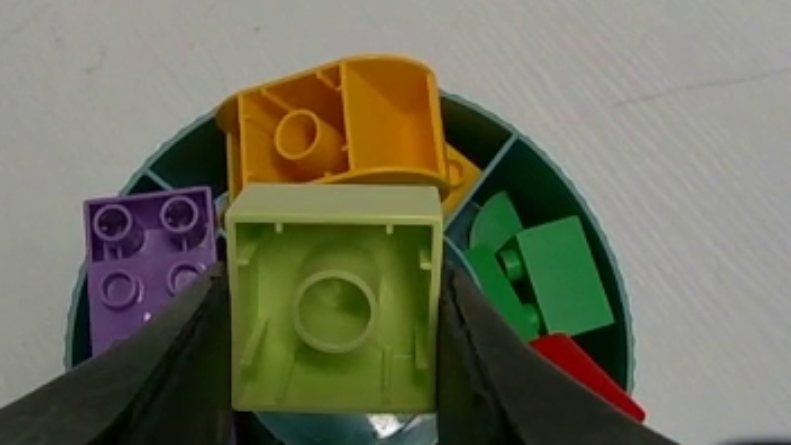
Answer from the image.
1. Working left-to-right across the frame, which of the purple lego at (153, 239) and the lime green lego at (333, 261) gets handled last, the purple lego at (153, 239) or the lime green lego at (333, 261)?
the lime green lego
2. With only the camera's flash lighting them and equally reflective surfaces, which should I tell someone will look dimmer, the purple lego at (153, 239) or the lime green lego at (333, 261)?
the purple lego
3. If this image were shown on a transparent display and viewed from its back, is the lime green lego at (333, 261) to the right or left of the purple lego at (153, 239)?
left
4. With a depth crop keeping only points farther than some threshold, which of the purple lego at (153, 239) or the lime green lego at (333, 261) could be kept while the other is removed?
the purple lego
